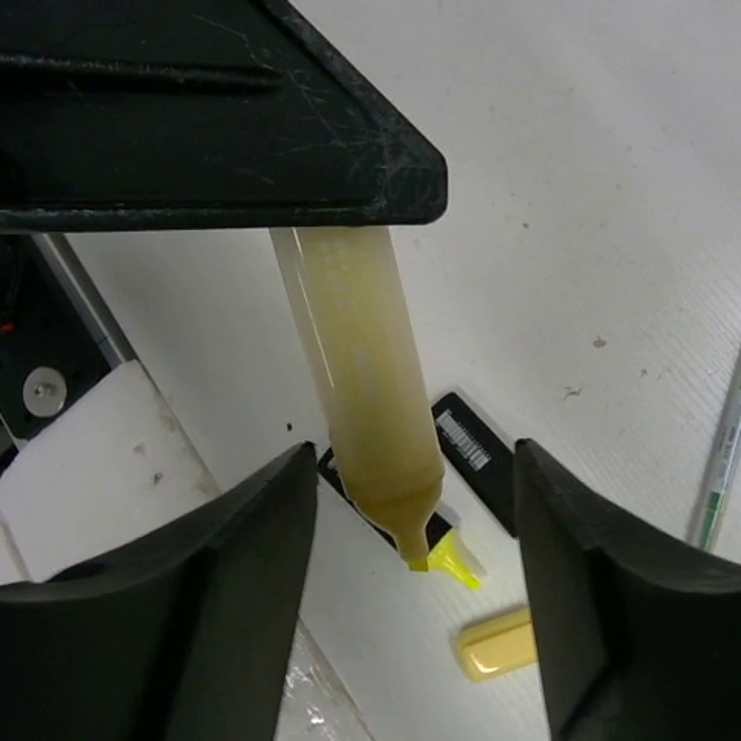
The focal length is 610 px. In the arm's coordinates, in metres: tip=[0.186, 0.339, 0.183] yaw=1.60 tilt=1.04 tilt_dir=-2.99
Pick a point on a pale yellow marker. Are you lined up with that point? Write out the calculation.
Pale yellow marker: at (357, 355)
Where the gripper would land if it went straight down: (415, 453)
Gap right in the image ≈ -0.005 m
Gap up in the image ≈ 0.019 m
Image right, in the arm's axes = (cos(yaw), sin(yaw)) = (cos(1.60), sin(1.60)) = (-0.029, 1.000)
Image up, in the arm's axes = (-sin(yaw), cos(yaw)) = (-1.000, -0.029)
Move = gap right · image right + gap up · image up = -0.005 · (-0.029, 1.000) + 0.019 · (-1.000, -0.029) = (-0.019, -0.006) m
Target = tip + move = (0.186, 0.339) + (-0.019, -0.006) = (0.167, 0.333) m
Distance to move = √((-0.019)² + (-0.006)²) = 0.01992 m
Lined up (within 0.02 m)? 0.01992 < 0.02, so yes
